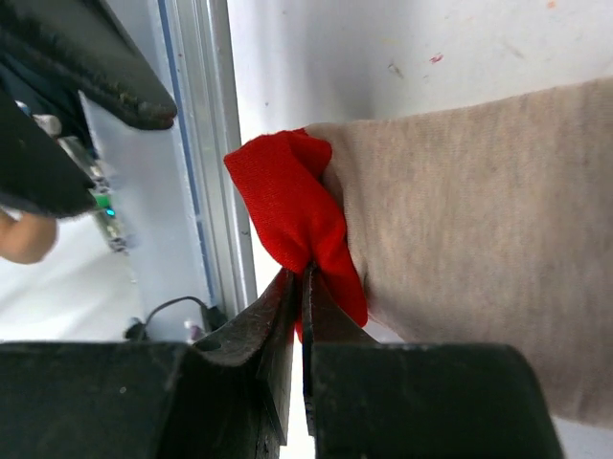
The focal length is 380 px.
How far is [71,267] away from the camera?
1.12 metres

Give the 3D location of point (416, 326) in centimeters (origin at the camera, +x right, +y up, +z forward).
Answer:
(3.3, -3.2, 12.2)

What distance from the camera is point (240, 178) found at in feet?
0.43

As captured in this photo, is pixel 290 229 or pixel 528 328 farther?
pixel 290 229

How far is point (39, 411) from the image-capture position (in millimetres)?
30

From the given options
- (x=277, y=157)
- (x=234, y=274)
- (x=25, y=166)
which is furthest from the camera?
(x=234, y=274)

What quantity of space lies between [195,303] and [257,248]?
0.601 ft

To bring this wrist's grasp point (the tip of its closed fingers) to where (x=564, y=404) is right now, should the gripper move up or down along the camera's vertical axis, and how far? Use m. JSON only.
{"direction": "down", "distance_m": 0.025}

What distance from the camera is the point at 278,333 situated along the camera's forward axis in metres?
0.08

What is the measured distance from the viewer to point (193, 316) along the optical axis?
0.42 m

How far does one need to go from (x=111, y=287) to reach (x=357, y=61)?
1139 millimetres

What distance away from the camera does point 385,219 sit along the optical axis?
121 millimetres

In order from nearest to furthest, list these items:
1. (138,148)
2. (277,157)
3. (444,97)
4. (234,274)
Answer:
1. (444,97)
2. (277,157)
3. (234,274)
4. (138,148)

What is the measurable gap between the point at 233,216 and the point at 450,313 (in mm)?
170

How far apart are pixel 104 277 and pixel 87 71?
119.8cm

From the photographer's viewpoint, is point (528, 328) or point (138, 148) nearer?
point (528, 328)

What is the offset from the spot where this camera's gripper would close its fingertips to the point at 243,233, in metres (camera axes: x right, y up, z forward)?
(-0.041, 0.014, 0.099)

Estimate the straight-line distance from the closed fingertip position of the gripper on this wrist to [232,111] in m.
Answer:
0.11

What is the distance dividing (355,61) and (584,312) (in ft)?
0.32

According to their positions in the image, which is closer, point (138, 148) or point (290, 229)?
point (290, 229)

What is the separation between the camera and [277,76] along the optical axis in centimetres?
16.5

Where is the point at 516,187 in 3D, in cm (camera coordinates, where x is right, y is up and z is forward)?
(5.0, 1.0, 9.2)

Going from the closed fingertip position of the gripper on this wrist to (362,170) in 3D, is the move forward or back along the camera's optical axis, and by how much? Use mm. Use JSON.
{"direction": "back", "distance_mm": 24}

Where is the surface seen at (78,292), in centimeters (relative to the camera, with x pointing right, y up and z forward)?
(-66.9, -18.3, 105.5)

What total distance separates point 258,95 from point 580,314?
15.6 centimetres

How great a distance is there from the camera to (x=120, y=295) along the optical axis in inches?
41.33

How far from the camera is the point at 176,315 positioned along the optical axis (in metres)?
0.50
